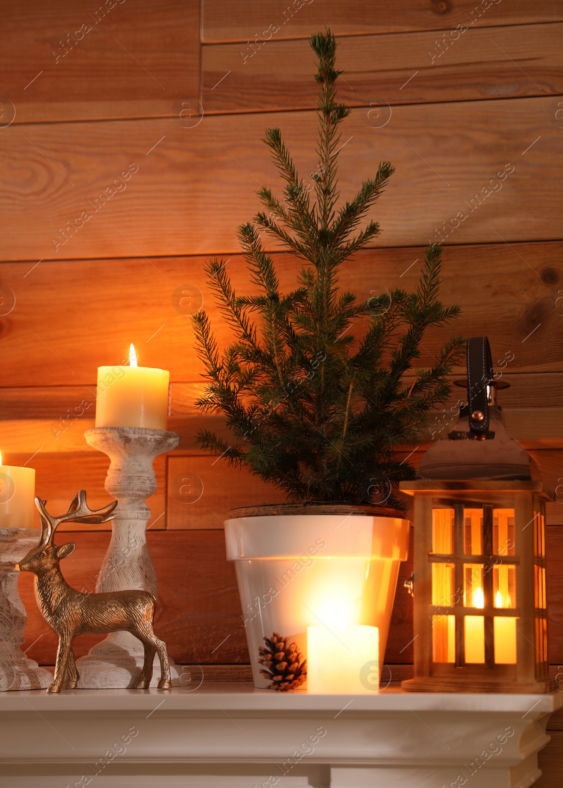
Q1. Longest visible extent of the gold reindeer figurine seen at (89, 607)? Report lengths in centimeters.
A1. about 21.0cm

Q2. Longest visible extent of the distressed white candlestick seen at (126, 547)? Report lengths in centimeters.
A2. about 26.8cm

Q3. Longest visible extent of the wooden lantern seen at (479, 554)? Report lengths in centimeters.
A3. about 33.2cm

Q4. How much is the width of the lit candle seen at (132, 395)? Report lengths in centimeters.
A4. about 7.3cm

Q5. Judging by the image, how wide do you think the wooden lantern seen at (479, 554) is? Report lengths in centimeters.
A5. about 12.2cm

